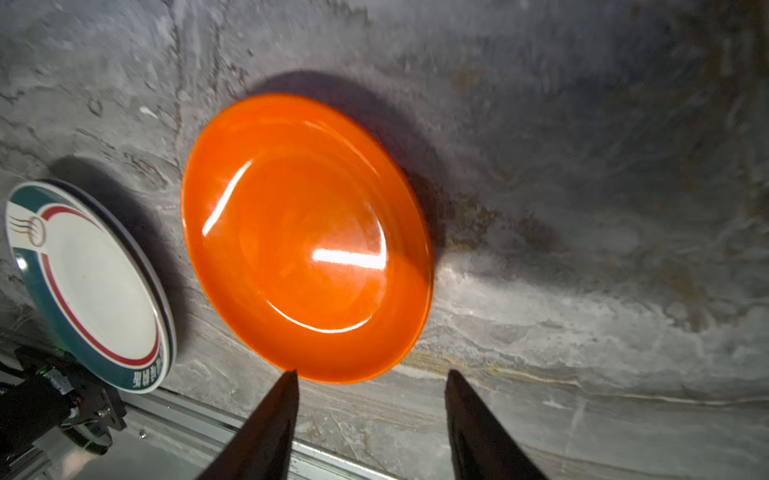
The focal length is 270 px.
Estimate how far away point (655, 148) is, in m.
0.10
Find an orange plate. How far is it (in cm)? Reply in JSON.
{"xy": [308, 239], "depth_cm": 14.8}
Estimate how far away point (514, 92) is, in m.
0.10
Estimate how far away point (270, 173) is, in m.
0.14
